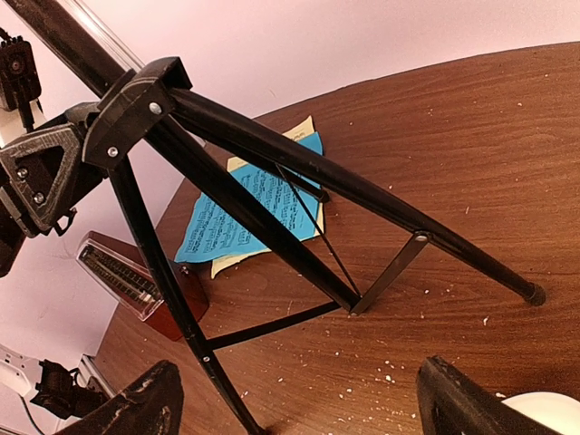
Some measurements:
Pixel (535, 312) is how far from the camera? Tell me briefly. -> Relative to the camera, pixel (535, 312) sits at a depth of 199 mm.
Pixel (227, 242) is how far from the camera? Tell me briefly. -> Relative to the camera, pixel (227, 242) sits at a depth of 499 mm.
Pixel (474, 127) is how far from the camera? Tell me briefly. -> Relative to the camera, pixel (474, 127) sits at a depth of 350 mm.
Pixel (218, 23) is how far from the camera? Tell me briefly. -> Relative to the camera, pixel (218, 23) sits at a depth of 566 mm.
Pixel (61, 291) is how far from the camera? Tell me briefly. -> Relative to the camera, pixel (61, 291) sits at a depth of 569 mm.
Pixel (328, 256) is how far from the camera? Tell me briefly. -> Relative to the camera, pixel (328, 256) sits at a depth of 369 mm.
